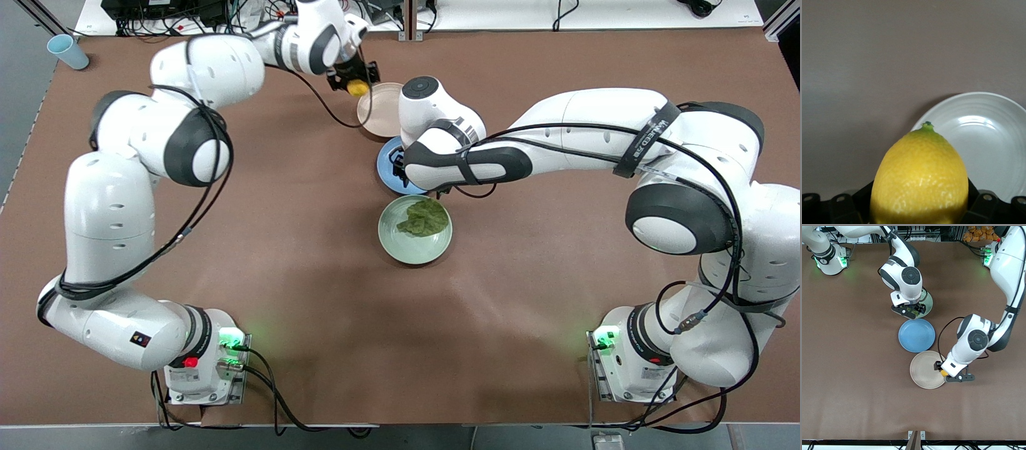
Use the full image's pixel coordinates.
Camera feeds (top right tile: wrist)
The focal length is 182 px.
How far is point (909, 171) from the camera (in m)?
0.10
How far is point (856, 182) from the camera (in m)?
0.23
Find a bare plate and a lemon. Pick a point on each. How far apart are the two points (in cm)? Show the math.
Bare plate: at (995, 144), depth ≈ 24.8 cm
Lemon: at (920, 177), depth ≈ 9.7 cm
Difference in the image plane ≈ 9.1 cm
Depth difference = 24.8 − 9.7 = 15.1 cm
Straight-line distance = √(difference in the image plane² + depth difference²) = √(9.1² + 15.1²) = 17.6 cm
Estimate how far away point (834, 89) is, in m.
0.22
